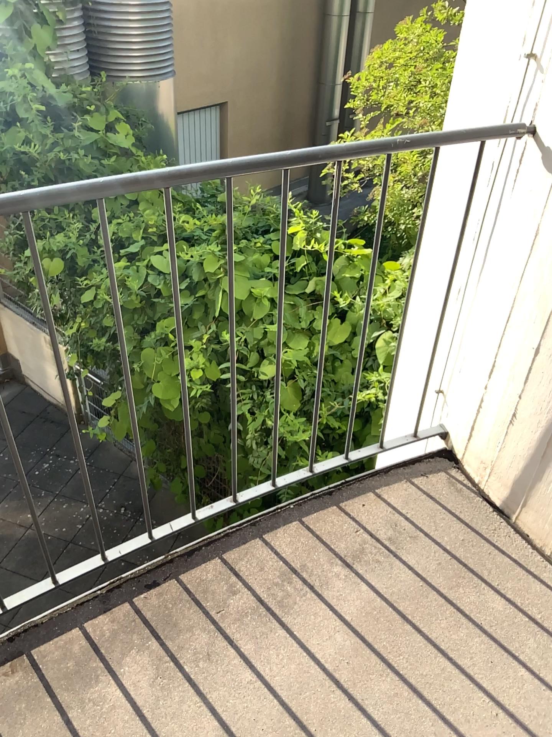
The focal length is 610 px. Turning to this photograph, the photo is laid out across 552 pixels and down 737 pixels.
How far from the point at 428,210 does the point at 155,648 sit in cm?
155

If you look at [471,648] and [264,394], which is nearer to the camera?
[471,648]

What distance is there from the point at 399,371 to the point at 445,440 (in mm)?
387

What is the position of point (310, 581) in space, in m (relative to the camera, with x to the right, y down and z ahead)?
(0.09, 0.57, 1.62)

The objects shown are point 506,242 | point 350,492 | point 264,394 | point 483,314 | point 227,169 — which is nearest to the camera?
point 227,169

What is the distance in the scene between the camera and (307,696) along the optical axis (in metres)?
1.38

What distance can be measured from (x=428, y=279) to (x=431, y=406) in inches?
17.2

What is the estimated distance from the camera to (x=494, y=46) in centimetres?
159

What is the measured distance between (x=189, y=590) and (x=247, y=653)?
0.74ft

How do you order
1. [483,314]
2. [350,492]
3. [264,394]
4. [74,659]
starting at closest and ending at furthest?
[74,659], [483,314], [350,492], [264,394]

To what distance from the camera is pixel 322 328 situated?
2.10 metres

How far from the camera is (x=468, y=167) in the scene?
174cm

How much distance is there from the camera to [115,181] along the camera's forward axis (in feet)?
3.49

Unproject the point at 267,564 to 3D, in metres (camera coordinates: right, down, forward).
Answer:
(-0.03, 0.53, 1.65)

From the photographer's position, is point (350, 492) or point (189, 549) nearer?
point (189, 549)

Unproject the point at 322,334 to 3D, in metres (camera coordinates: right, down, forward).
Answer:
(0.16, -0.11, 2.13)

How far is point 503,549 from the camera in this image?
1.72 meters

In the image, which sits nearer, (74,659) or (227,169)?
(227,169)

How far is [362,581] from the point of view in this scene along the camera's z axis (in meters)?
1.63

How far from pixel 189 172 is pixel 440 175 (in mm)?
1095

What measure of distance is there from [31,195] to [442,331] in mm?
1372

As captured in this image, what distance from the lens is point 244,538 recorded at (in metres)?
1.71

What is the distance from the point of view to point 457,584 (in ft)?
5.36
